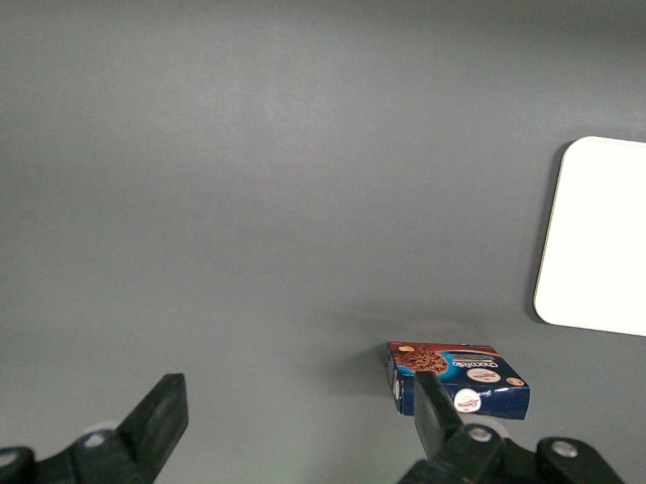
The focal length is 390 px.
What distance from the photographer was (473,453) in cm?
9.6

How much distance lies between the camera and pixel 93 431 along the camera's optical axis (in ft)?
0.351

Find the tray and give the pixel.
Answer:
(600, 237)

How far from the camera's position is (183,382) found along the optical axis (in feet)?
0.479

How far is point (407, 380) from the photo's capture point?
0.253m

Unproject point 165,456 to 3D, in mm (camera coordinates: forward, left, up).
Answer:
(130, 54, -70)

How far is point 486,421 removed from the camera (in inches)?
8.82

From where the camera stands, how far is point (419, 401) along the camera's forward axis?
0.451ft

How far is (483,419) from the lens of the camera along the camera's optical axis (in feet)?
0.761

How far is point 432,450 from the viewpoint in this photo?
116mm

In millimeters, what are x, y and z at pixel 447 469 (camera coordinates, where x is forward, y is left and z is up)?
(84, -26, -48)

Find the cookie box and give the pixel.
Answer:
(453, 375)
